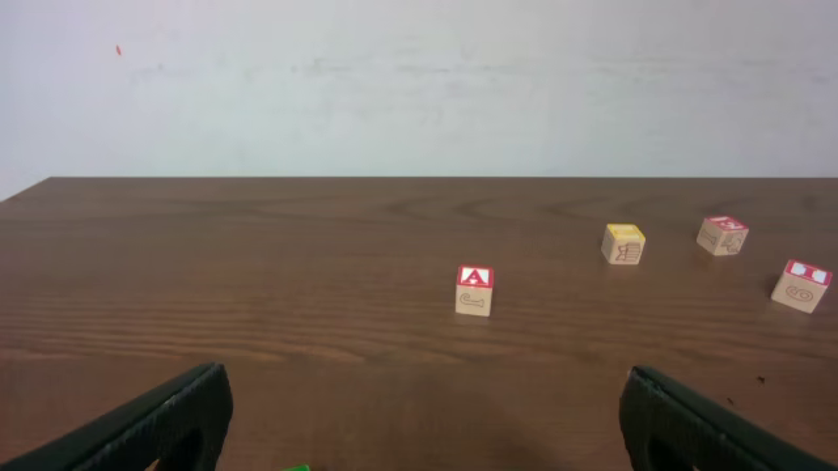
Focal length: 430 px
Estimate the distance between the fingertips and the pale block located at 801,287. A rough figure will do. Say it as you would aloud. forty-two centimetres
